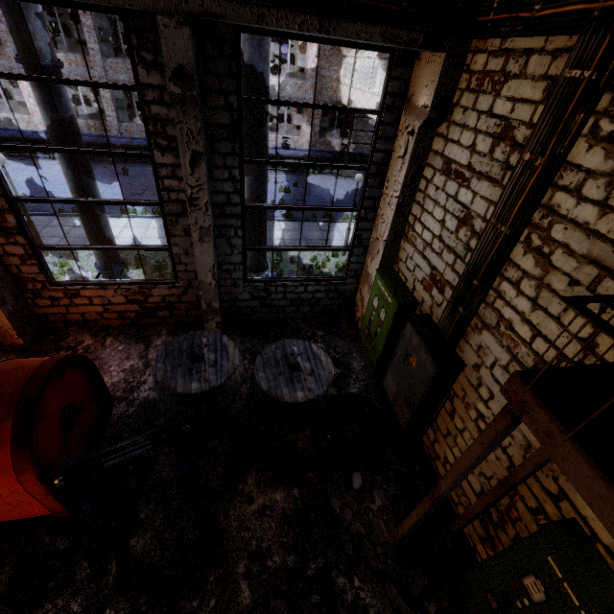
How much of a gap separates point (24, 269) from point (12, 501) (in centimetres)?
489

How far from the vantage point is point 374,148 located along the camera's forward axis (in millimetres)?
6625

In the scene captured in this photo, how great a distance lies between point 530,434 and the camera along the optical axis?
411 centimetres

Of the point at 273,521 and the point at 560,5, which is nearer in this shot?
the point at 560,5

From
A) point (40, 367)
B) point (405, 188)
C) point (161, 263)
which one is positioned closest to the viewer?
point (40, 367)

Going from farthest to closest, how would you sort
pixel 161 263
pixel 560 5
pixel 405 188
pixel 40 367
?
1. pixel 161 263
2. pixel 405 188
3. pixel 40 367
4. pixel 560 5

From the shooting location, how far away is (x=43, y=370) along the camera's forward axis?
455 cm

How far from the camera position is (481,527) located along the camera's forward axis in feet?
16.6

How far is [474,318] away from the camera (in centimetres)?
504

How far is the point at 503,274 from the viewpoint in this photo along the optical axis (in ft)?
14.6

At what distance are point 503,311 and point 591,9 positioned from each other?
3.40m

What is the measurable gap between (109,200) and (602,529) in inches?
361

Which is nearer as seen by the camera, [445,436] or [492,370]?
[492,370]

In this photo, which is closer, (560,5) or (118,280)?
(560,5)

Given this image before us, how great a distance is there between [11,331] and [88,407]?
3.18m

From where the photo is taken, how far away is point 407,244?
7.02 m

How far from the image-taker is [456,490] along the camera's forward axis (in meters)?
5.63

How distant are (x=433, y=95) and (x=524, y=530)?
684 cm

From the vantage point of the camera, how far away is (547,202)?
3.78 metres

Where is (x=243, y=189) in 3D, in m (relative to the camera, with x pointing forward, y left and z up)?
(6.69, 1.39, 2.56)

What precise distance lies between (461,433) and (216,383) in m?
4.46

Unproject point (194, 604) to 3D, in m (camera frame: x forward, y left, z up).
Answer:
(4.39, 1.61, -4.26)

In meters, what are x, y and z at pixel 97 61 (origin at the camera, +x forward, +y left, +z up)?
(19.00, 12.97, 15.17)
